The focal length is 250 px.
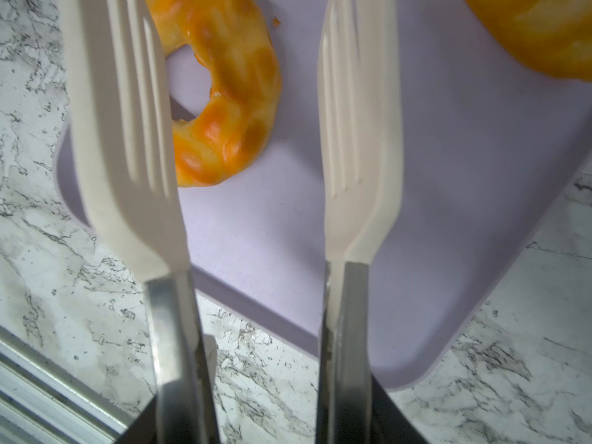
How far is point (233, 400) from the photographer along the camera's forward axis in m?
0.189

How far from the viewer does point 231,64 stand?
0.396 feet

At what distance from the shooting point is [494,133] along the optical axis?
0.156 metres

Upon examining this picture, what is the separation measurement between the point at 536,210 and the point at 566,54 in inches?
2.99

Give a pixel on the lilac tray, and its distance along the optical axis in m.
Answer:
(274,231), 0.162 m

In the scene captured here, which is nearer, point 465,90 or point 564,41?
point 564,41

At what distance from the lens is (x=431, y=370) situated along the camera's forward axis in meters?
0.173

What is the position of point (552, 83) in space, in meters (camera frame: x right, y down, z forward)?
(0.143, -0.073, 0.152)

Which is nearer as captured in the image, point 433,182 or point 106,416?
point 433,182

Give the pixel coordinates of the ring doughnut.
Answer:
(232,115)

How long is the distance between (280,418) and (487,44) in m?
0.265

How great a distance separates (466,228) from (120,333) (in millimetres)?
247

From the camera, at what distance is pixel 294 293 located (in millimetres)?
171

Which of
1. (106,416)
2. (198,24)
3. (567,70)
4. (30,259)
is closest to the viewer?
(198,24)

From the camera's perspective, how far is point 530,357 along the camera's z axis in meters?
0.191

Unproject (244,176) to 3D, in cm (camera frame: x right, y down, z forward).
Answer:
(-3.4, -2.7, 15.4)

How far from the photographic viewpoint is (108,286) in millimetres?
167

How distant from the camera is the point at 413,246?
0.167m

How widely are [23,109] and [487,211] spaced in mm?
300
